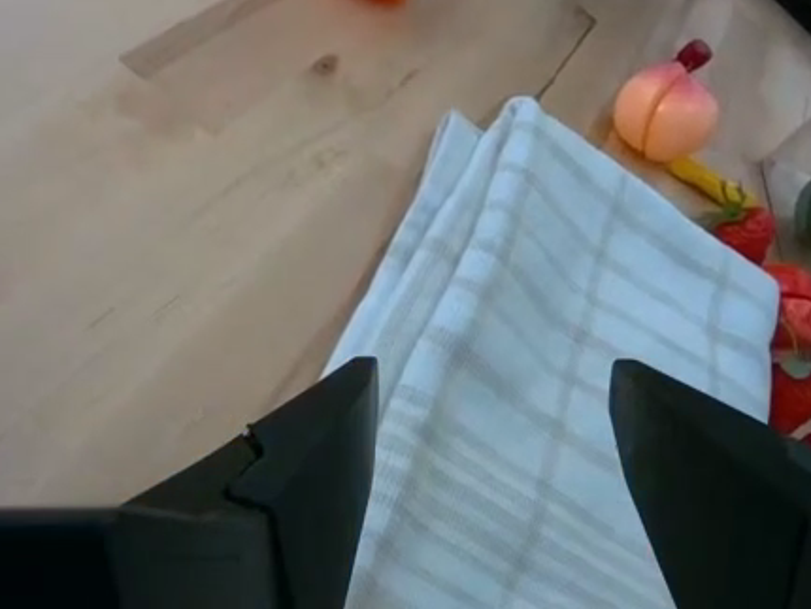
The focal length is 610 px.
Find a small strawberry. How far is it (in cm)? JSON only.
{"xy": [740, 225], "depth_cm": 33.2}
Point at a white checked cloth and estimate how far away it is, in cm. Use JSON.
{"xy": [551, 274], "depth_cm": 23.3}
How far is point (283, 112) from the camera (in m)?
0.24
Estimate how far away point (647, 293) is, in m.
0.26
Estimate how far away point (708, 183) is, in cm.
36.1
